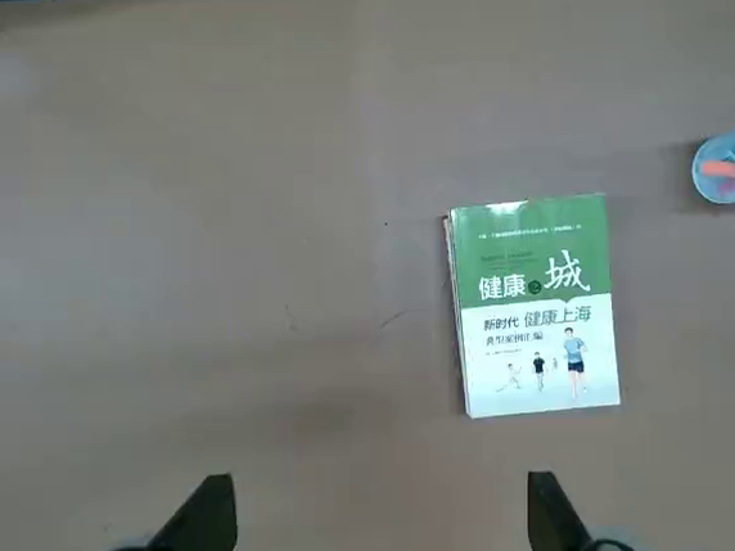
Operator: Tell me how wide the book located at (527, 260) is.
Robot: about 17.6 centimeters
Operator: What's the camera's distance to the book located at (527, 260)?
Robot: about 55.7 centimeters
